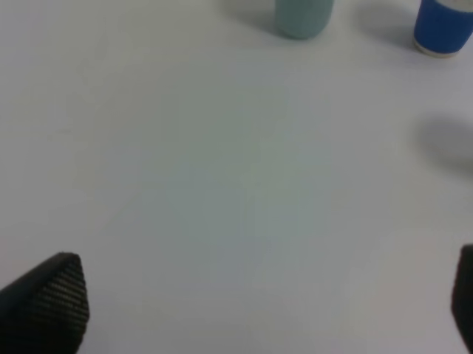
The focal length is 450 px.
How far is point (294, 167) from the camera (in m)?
0.37
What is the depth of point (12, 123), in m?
0.40
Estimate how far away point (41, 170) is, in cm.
36.3
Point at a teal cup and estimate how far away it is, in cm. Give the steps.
Position in the image: (302, 16)
Edges: (274, 19), (329, 19)
Apparent size = 329 - 274 = 55 px
Actual size ≈ 5.5 cm
Distance = focal length · actual size / apparent size = 450 · 5.5 / 55 = 45.0 cm
